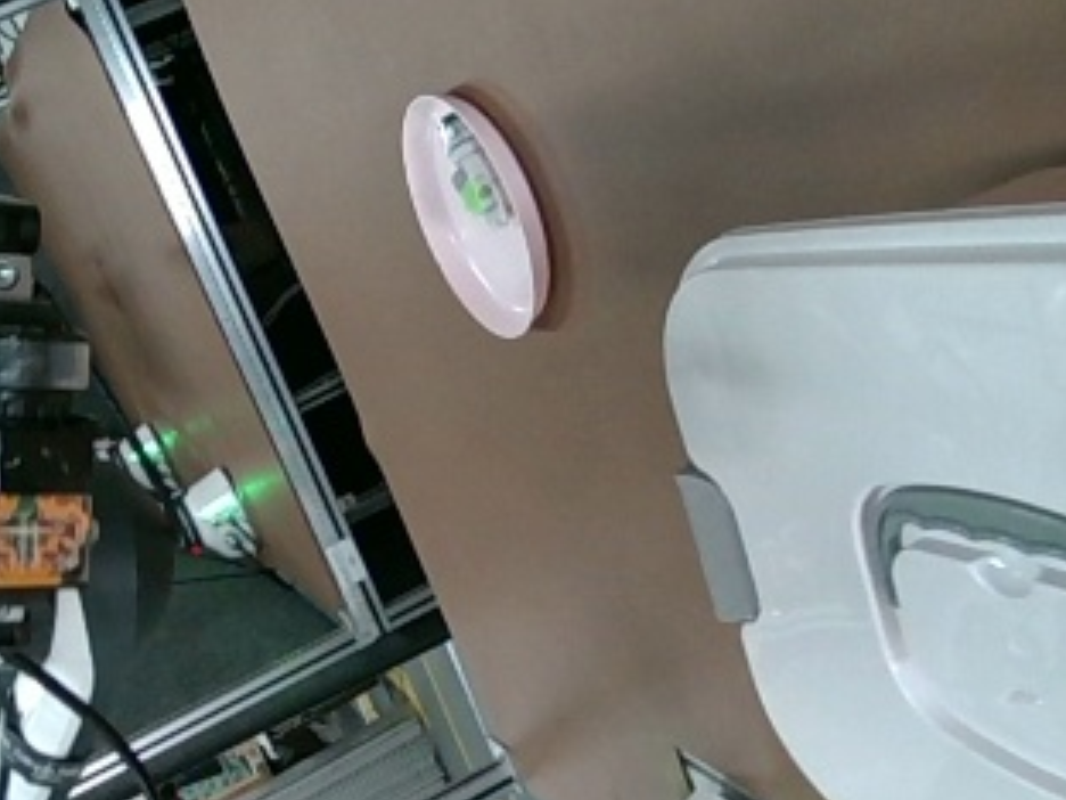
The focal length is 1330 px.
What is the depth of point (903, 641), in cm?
42.9
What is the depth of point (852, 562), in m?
0.44
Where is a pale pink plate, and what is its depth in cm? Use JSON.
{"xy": [476, 203], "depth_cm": 95.2}
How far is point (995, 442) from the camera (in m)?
0.34
